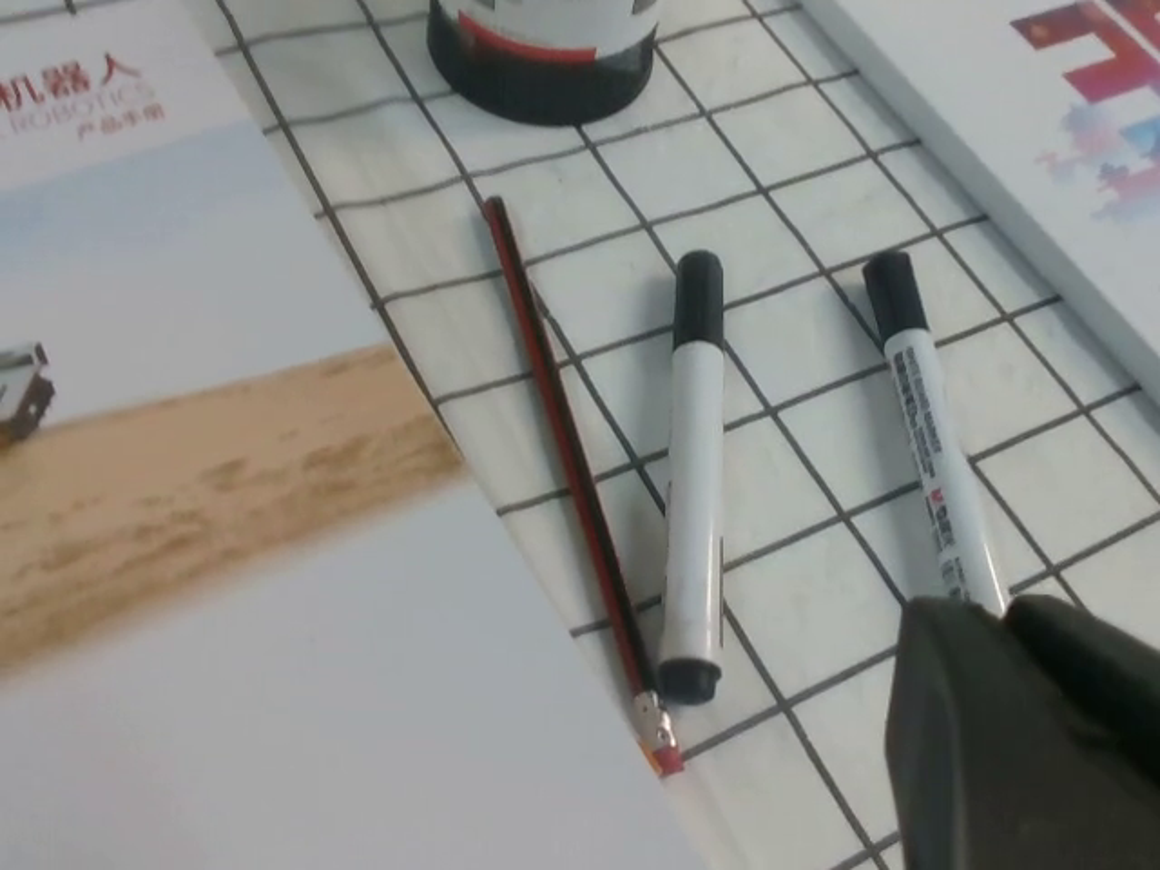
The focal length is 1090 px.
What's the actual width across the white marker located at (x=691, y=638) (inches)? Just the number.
0.6
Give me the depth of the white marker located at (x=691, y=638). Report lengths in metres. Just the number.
0.278
